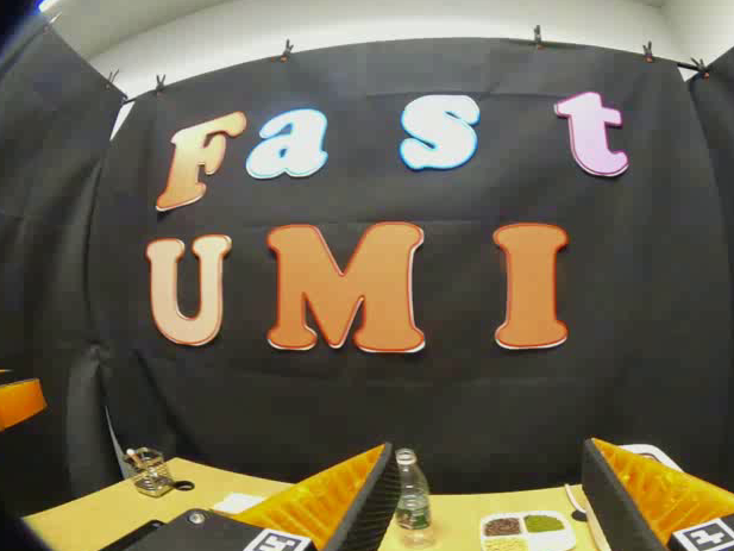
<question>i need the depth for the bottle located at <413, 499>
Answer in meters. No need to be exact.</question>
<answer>0.47</answer>
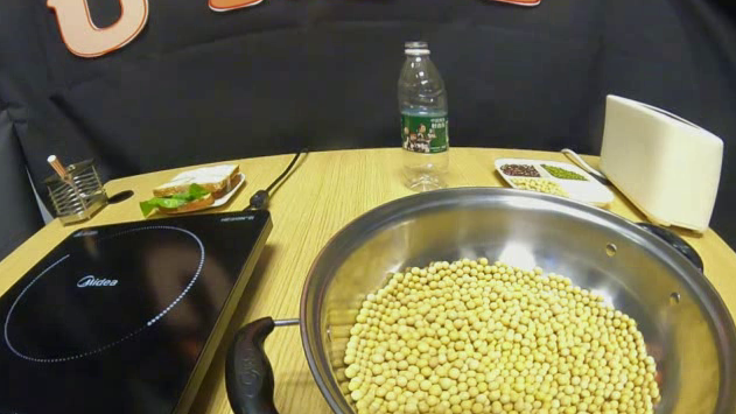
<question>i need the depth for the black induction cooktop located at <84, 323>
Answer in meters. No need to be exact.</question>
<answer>0.19</answer>
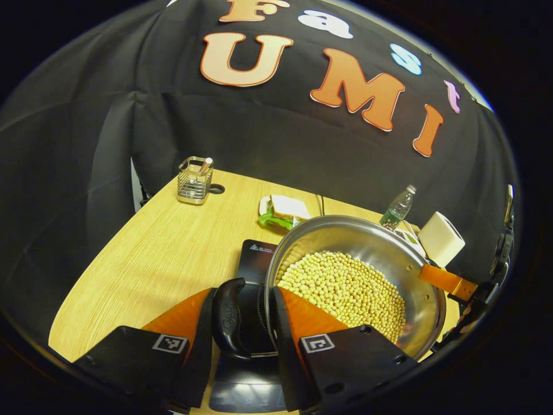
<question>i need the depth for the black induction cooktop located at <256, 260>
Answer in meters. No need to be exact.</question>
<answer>0.29</answer>
